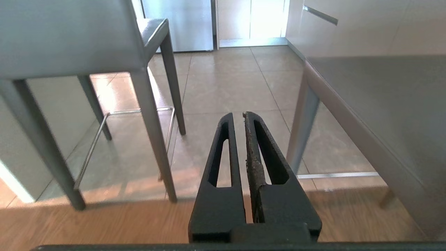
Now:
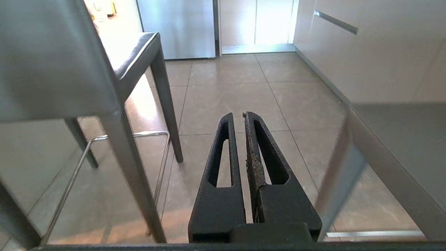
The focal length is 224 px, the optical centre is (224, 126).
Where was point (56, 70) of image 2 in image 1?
[107, 34]
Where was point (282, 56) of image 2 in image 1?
[275, 49]
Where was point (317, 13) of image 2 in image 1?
[306, 8]
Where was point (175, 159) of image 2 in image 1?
[178, 132]
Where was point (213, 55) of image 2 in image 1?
[211, 48]
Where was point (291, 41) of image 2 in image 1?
[283, 35]
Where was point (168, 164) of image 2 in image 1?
[173, 135]
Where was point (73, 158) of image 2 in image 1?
[90, 132]
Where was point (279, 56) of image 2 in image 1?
[272, 49]
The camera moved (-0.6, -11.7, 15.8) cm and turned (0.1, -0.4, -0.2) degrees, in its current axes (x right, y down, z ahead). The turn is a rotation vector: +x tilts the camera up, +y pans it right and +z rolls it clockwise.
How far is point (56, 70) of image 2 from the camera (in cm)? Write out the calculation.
Match in image 1: (107, 34)
Lens distortion: small
Corrected for the turn = (107, 34) rotated by (-0.1, 0.4, 0.2) degrees = (109, 34)
Disparity in x = 109 - 56 = 53 px
Pixels from centre = 109 - 224 = -115 px
Depth = (focal length · move right - pixels from centre · move ahead) / disparity = (224 · (-0.6) - (-115) · 15.8) / 53 = (-134.4 - (-1817)) / 53 = 1682.6 / 53 = 31.7 cm
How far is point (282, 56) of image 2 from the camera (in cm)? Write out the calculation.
Match in image 1: (275, 49)
Lens distortion: small
Corrected for the turn = (275, 49) rotated by (-0.1, 0.4, 0.2) degrees = (277, 49)
Disparity in y = 49 - 56 = -7 px, too small to triangulate
Depth by eye ≈ 204.3 cm
